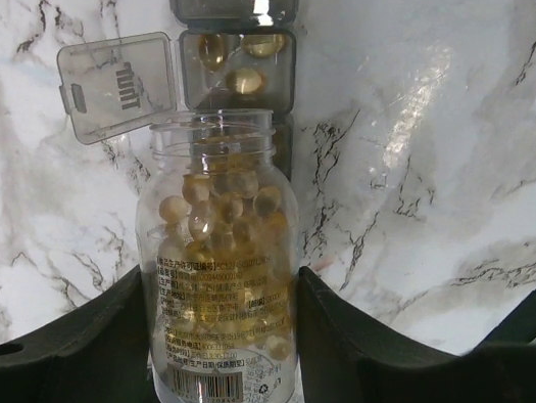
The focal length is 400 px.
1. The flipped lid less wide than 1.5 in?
Yep
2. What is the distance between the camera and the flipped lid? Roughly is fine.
The image puts the flipped lid at a depth of 5 in.
